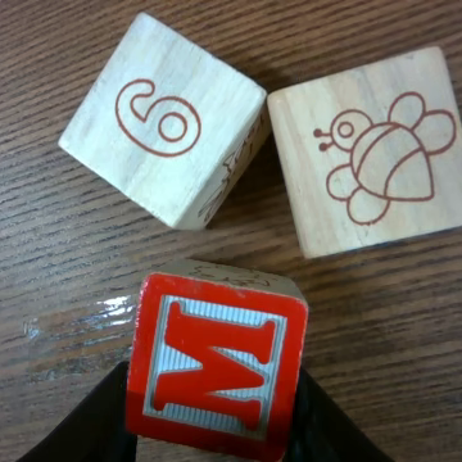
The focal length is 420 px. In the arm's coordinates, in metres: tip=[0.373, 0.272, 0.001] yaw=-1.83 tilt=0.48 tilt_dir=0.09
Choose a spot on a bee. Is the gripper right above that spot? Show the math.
Bee: pixel (376, 153)
Spot straight below the gripper: (208, 382)
Offset right in the picture ≈ 0.033 m
Offset up in the picture ≈ 0.047 m
Picture right, in the arm's axes = (cos(yaw), sin(yaw)) = (cos(-1.83), sin(-1.83)) = (-0.256, -0.967)
Picture up, in the arm's axes = (-sin(yaw), cos(yaw)) = (0.967, -0.256)
Move = offset right * picture right + offset up * picture up = 0.033 * (-0.256, -0.967) + 0.047 * (0.967, -0.256) = (0.037, -0.044) m
Goal = tip + move = (0.373, 0.272) + (0.037, -0.044) = (0.410, 0.228) m
Length of the move = sqrt(0.037^2 + (-0.044)^2) = 0.057 m
Lined up (within 0.02 m)? 0.057 >= 0.02, so no
